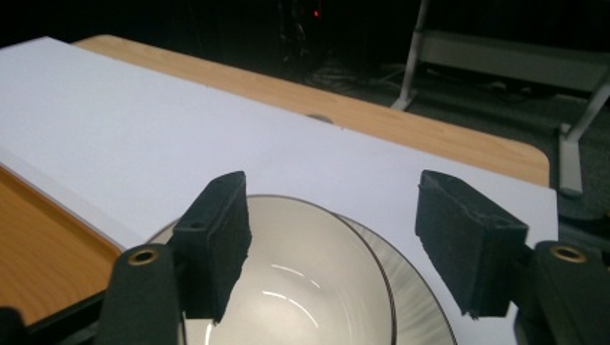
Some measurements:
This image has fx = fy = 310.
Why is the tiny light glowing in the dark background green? It isn't green; it's red.
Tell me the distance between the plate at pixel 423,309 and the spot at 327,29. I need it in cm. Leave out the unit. 201.6
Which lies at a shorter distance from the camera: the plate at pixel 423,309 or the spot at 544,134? plate at pixel 423,309
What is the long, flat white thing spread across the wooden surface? A sheet of paper or board
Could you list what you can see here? There are two dark gripper fingers, round cream-coloured dishes with dark rims, a long white sheet, a wooden table, and grey metal legs on a dark floor.
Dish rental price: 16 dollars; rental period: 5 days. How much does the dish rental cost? The dish rental costs 16 dollars.
